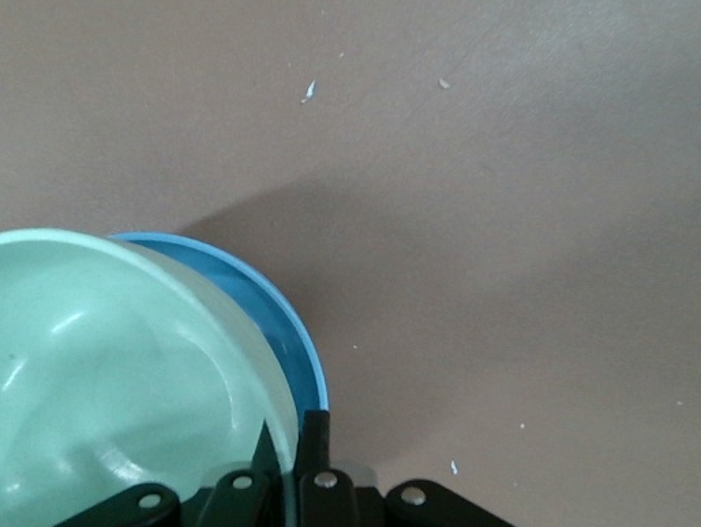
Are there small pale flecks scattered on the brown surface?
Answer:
Yes, there are a few small pale flecks on the brown surface.
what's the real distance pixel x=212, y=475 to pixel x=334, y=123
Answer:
About 0.146m.
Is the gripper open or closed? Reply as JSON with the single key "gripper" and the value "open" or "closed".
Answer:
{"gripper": "closed"}
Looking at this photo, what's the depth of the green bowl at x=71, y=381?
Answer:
0.185m.
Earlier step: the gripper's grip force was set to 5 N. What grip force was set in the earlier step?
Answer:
The grip force was set to 5 N.
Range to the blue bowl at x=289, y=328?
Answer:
Around 0.208m.
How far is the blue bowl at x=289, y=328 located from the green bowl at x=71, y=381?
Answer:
Close to 0.081m.
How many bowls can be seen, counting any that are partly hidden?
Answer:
Two bowls
